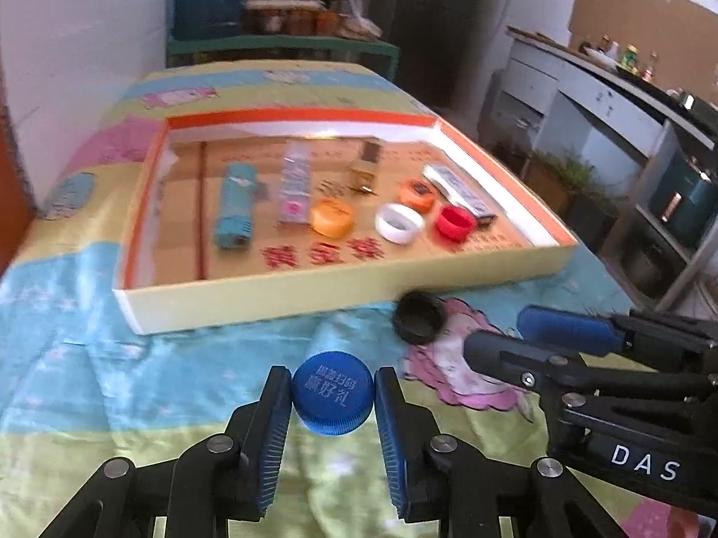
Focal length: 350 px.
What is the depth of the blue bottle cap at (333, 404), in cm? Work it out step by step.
Physical size: about 2.9 cm
Edges: (333, 351), (333, 435)
Size in the image = 435 - 351 = 84 px
Depth = focal length * physical size / size in the image = 350 * 2.9 / 84 = 12.1 cm
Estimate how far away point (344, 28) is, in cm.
100.8
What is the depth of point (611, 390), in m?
0.079
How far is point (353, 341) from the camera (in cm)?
17.4
